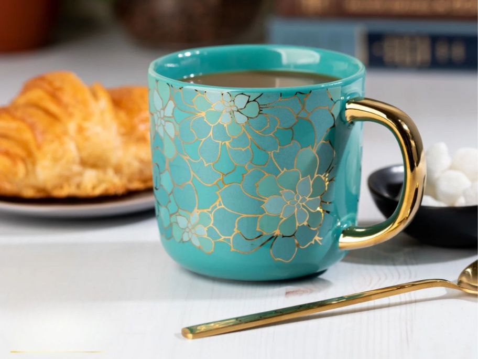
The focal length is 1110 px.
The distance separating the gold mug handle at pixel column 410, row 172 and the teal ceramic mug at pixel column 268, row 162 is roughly 0.058 m.
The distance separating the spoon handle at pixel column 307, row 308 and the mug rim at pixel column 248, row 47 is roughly 0.132 m.
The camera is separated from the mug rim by 0.517 m.
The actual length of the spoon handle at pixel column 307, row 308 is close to 0.112 m.
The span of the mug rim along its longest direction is 0.095 m.
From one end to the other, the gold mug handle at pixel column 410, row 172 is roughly 0.056 m.
